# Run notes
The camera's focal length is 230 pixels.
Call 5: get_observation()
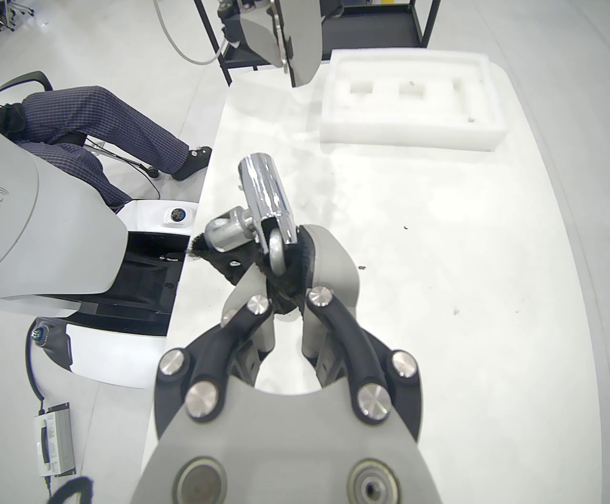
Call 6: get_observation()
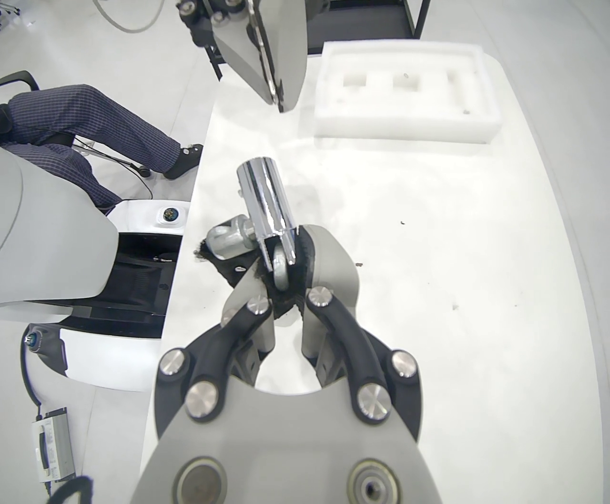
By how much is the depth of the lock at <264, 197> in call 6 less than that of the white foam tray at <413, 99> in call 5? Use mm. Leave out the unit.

283

